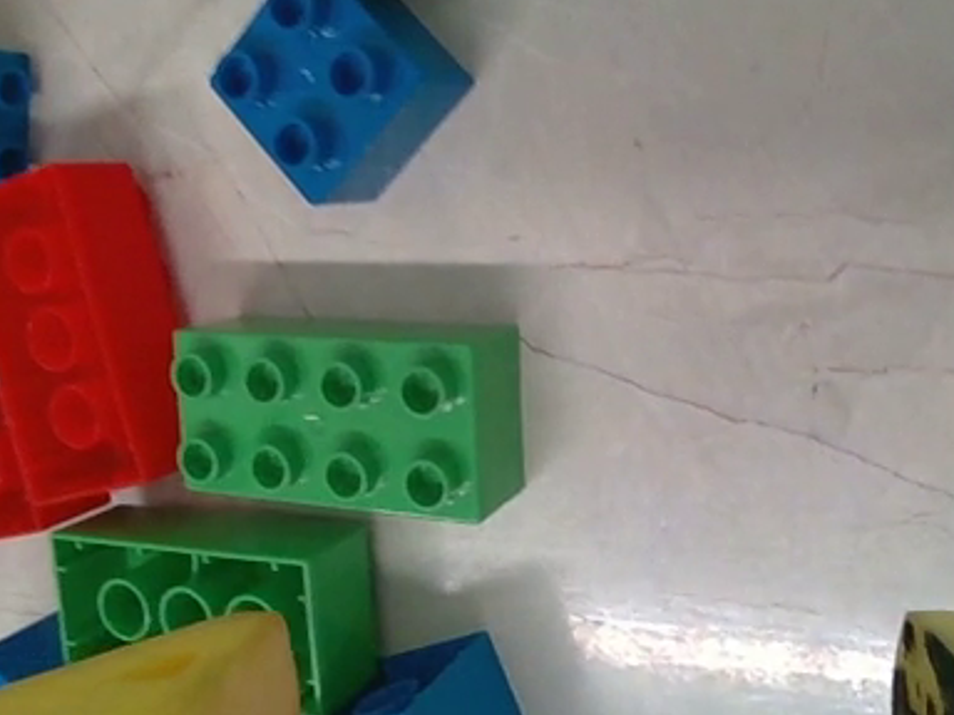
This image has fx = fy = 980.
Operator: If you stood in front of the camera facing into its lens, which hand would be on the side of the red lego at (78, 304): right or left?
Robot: right
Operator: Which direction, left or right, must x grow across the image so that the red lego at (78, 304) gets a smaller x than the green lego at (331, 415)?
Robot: right
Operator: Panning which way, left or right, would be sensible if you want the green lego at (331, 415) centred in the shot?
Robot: left
